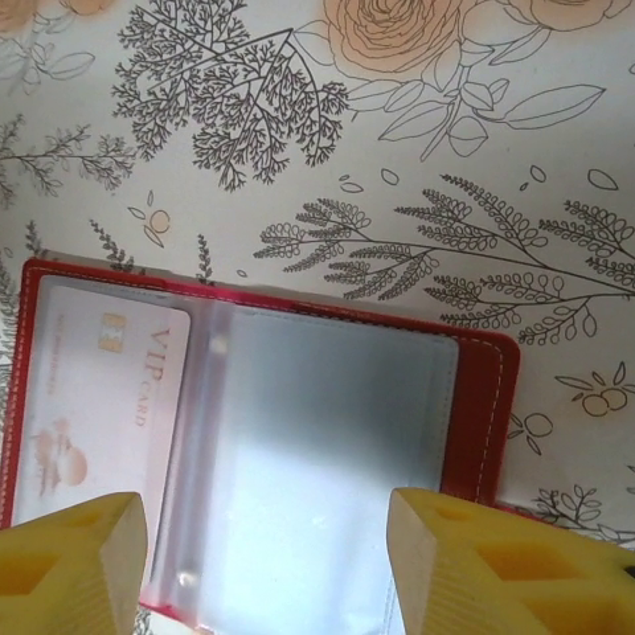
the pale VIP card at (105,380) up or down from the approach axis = down
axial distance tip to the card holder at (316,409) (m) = 0.05
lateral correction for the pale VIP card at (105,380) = left
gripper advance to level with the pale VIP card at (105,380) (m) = 0.08
